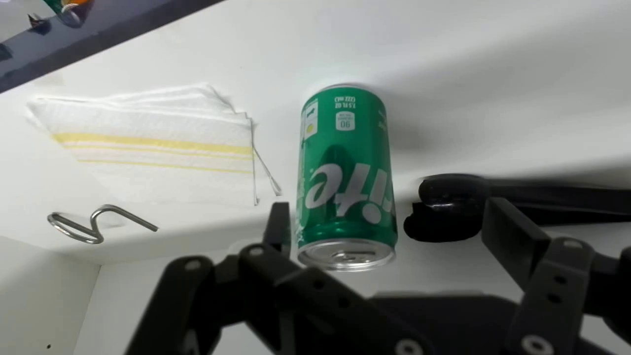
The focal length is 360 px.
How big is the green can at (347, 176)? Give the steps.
True span ≈ 11.1 cm
Edge pixels: (347, 85), (347, 270)
Span in the image = 270 - 85 = 185 px
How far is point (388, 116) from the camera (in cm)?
25.3
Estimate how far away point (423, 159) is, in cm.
30.3
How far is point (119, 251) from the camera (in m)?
0.511
